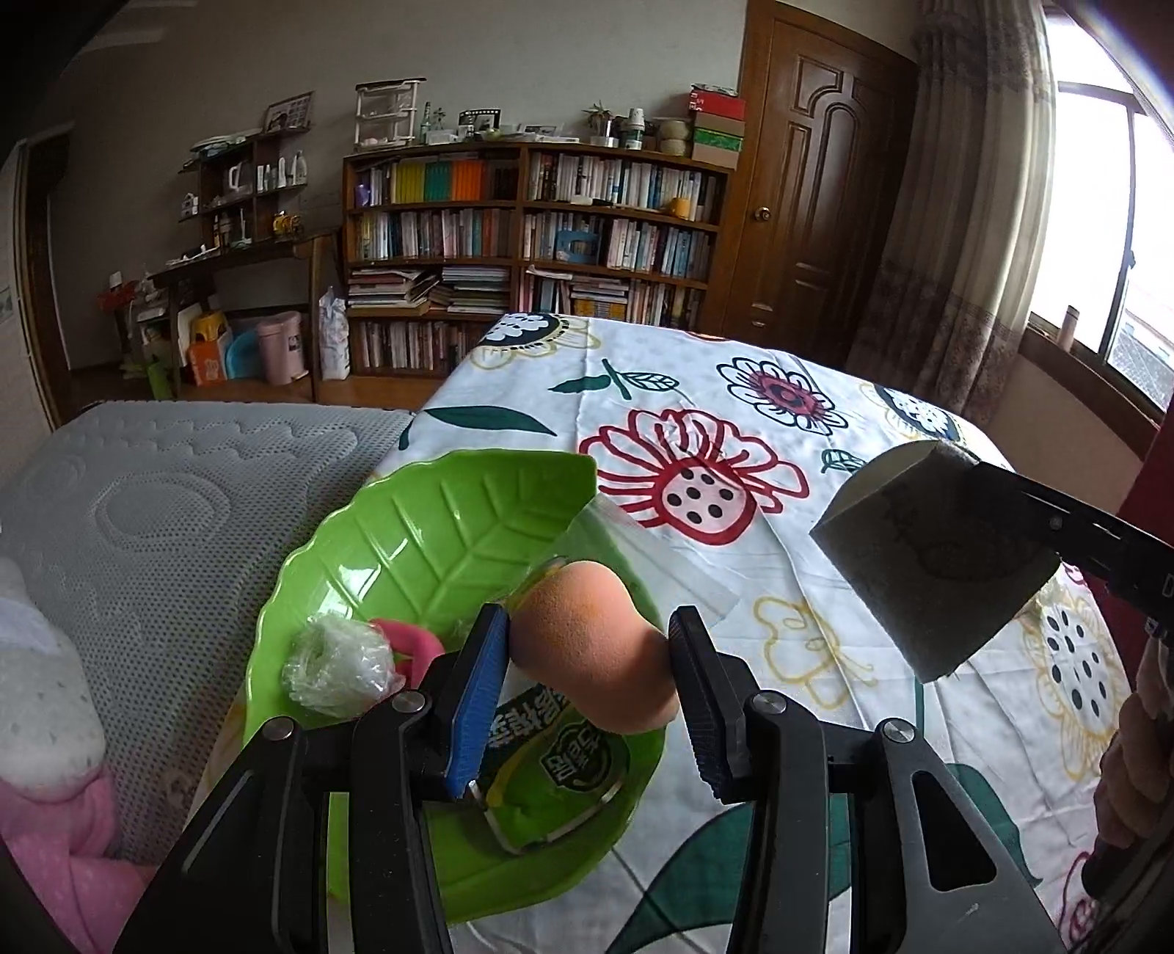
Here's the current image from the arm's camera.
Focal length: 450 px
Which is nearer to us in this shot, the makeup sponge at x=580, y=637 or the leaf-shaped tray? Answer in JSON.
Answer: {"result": "makeup sponge"}
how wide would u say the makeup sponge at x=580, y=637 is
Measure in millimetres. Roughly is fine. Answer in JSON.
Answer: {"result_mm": 29}
